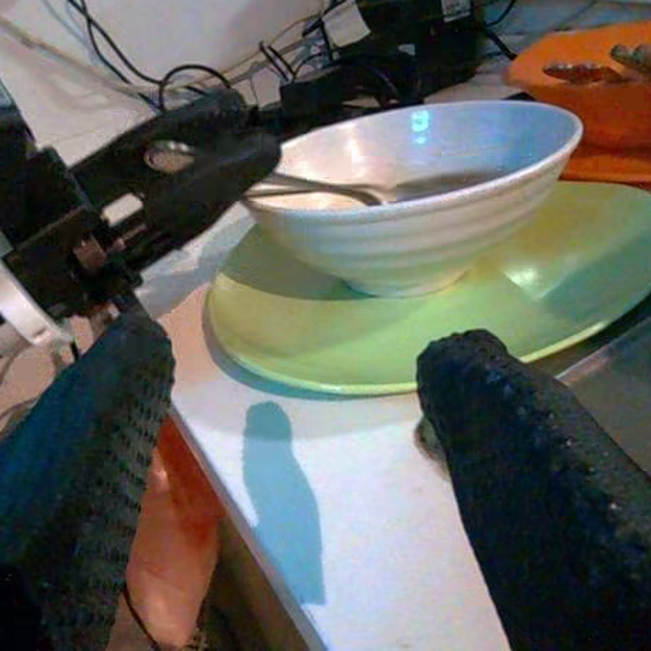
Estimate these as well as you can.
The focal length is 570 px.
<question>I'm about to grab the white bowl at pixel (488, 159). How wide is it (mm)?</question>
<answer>118 mm</answer>
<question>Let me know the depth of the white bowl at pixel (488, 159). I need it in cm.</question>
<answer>28.4 cm</answer>
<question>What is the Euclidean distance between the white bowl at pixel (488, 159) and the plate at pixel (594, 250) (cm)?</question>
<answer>6.7 cm</answer>
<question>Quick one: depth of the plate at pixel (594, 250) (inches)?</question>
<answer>10.0 in</answer>
